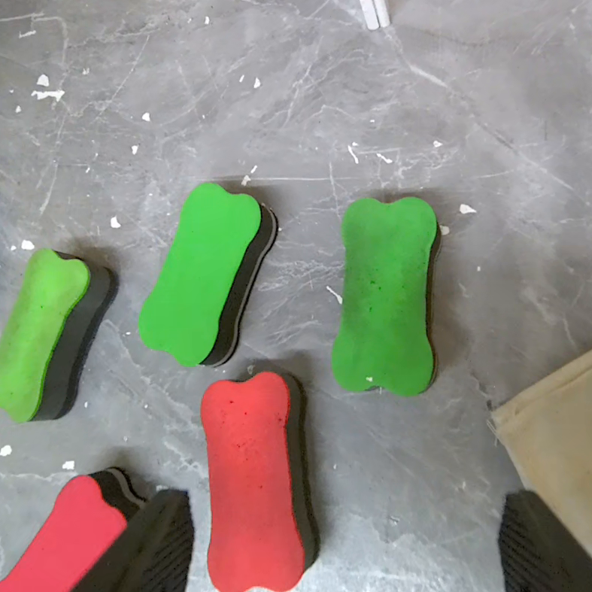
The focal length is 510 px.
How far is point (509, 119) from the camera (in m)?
0.222
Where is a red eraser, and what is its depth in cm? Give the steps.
Position in the image: (263, 534)
Edge pixels: (210, 486), (303, 480)
Size in pixels = √((303 − 210)² + (486 − 480)²) = 93 px
Actual size ≈ 3.6 cm
Depth = focal length × actual size ÷ size in pixels = 510 × 3.6 ÷ 93 = 19.7 cm
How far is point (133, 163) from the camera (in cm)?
27.0
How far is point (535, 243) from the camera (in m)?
0.206
